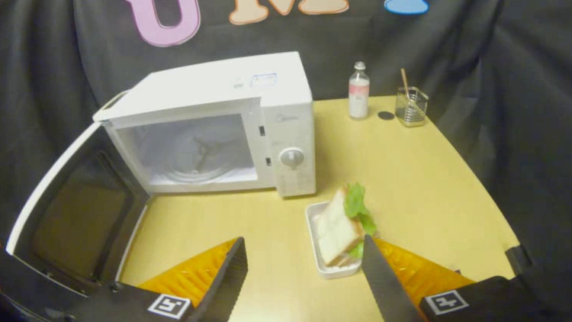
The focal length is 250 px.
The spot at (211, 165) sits 21.6 in from the camera.
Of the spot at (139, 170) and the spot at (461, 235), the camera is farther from the spot at (139, 170).
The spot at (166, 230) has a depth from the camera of 18.5 in.
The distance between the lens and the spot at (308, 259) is 15.7 in.
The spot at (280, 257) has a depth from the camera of 16.1 in.
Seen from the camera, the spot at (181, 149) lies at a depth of 23.5 in.
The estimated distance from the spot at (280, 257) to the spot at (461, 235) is 13.9 in.
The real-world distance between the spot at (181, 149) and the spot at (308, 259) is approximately 17.0 in.
